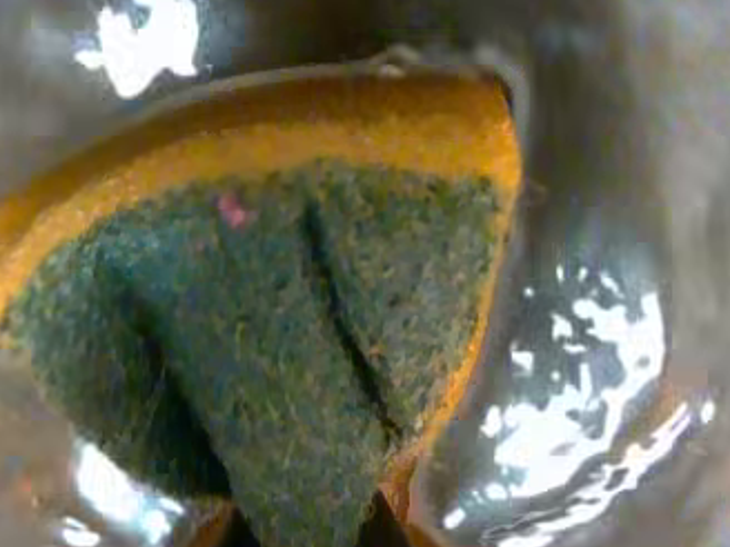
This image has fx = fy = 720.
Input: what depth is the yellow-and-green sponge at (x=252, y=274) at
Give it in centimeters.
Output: Approx. 8 cm
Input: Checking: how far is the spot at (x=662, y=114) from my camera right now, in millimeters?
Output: Approx. 88 mm
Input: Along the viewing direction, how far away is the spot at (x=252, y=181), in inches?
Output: Approx. 3 in
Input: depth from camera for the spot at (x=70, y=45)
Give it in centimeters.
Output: Approx. 8 cm
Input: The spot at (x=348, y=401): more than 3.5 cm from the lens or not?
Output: Yes
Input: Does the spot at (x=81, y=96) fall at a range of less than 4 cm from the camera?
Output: No
